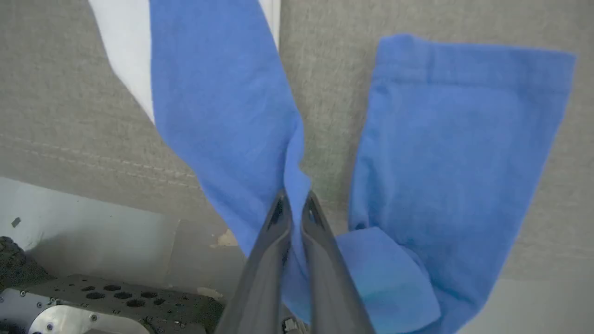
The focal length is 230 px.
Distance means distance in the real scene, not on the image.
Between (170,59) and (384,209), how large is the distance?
0.444ft

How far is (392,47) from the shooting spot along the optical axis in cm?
11.1

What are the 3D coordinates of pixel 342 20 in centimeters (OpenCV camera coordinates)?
(2.4, -7.4, 11.3)

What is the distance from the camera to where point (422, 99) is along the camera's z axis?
123mm

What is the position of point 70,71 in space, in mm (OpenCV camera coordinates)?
(-121, -52, 117)

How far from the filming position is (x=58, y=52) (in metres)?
0.11

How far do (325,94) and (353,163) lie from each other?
0.04 m

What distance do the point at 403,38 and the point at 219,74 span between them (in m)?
0.09

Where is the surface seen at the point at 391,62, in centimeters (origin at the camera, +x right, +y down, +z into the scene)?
(4.8, -5.2, 11.3)

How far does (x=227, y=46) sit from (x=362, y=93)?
7.3cm

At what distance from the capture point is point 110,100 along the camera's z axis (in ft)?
0.40

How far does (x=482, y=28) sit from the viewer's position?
11.6 cm

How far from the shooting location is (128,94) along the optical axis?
4.76 inches

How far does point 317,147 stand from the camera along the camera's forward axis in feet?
0.42

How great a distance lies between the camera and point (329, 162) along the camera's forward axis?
0.13 meters

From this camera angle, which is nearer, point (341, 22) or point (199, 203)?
point (341, 22)

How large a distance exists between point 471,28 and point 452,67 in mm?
24

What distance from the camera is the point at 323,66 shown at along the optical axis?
0.12 metres

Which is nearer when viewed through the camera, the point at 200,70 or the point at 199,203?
the point at 200,70

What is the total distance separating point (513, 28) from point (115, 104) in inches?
8.72
